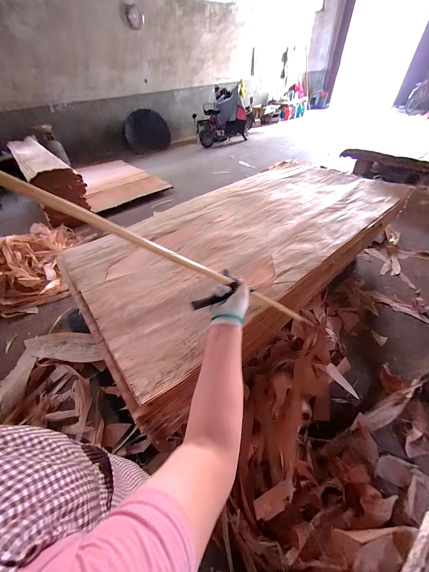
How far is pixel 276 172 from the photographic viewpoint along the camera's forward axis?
7.284 feet

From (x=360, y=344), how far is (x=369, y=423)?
499mm

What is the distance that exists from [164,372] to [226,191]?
1622mm

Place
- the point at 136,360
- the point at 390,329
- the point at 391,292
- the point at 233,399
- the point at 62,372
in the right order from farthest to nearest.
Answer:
the point at 391,292
the point at 390,329
the point at 62,372
the point at 136,360
the point at 233,399

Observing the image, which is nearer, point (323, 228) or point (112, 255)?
point (112, 255)

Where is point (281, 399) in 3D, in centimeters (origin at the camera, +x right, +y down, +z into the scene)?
(35.0, 59.1, 106.8)

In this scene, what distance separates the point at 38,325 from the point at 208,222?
1569 mm

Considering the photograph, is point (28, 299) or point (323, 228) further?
point (28, 299)

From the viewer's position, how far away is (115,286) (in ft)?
3.685

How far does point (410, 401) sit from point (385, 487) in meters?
0.470

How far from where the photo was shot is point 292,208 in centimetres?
163.3

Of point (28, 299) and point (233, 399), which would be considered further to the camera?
point (28, 299)

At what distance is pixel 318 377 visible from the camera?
1.233 m

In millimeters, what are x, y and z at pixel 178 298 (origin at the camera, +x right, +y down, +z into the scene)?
(-186, 64, 1048)

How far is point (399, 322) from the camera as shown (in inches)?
60.87

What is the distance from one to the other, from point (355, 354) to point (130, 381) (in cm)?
143.2

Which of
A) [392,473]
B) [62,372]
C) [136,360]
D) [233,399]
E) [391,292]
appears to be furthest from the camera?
[391,292]

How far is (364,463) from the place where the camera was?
1013 millimetres

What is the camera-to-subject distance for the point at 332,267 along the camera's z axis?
1335 mm

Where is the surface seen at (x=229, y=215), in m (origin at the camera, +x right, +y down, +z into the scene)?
(0.117, -0.552, 1.601)

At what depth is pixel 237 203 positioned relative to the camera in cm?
170.3

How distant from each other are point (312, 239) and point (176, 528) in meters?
1.458

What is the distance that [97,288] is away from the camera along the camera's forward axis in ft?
3.621
